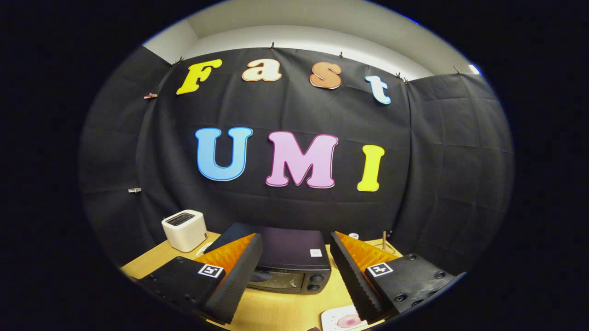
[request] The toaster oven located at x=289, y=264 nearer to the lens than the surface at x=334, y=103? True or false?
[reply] true
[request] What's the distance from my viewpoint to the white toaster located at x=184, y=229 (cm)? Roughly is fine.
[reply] Close to 42 cm.
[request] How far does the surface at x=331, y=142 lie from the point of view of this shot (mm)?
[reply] I'd say 765 mm.
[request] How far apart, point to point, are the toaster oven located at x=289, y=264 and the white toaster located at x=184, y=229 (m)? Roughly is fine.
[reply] It comes to 0.44 m.
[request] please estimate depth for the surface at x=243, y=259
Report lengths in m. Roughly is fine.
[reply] Around 0.09 m.
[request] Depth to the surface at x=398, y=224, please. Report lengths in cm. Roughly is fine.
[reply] 86 cm or so.
